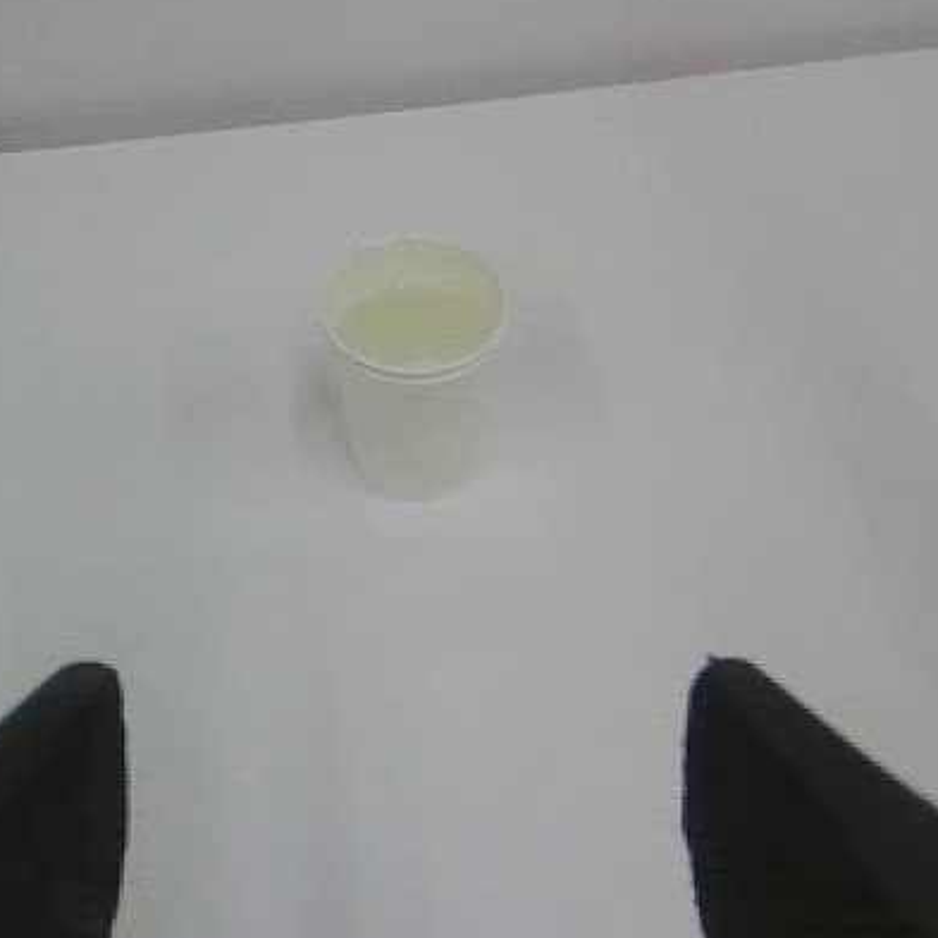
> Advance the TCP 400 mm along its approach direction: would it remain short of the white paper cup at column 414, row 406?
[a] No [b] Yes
[a] No
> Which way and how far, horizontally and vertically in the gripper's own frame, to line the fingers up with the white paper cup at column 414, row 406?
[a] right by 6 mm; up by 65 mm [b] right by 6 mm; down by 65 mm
[b] right by 6 mm; down by 65 mm
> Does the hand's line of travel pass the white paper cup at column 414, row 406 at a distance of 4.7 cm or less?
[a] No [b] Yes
[a] No
